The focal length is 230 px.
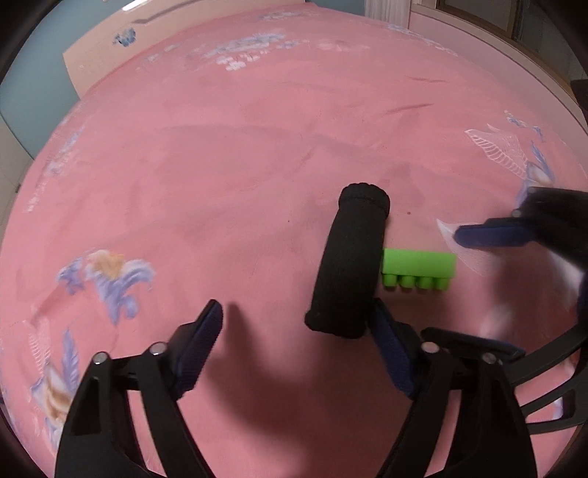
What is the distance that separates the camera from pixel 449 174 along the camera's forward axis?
15.3cm

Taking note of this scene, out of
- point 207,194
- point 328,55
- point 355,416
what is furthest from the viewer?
point 328,55

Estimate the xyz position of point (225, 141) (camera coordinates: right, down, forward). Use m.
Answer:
(-0.067, -0.098, 0.190)

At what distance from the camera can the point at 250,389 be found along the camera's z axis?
0.10m

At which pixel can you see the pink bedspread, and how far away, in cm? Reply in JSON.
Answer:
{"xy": [220, 184], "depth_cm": 16.5}

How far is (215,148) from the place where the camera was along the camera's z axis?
0.613 feet

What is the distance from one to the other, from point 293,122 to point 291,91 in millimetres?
72

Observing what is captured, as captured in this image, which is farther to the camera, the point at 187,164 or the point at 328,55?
the point at 328,55

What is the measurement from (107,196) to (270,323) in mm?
223

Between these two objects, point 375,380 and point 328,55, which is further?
point 328,55

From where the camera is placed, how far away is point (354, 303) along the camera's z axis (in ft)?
0.33

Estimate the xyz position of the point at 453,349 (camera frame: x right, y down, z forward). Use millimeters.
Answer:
(68, 45, 72)

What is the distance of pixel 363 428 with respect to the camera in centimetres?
9.0

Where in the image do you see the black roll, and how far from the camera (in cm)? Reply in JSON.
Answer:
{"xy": [349, 264], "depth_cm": 10.5}

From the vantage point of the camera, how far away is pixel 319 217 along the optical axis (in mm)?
145

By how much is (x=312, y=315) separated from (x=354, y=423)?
0.07 meters

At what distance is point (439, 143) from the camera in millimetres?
168

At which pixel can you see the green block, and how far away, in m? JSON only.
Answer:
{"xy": [419, 270], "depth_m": 0.107}

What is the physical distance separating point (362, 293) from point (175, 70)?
59.4cm

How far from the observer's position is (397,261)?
0.11 metres
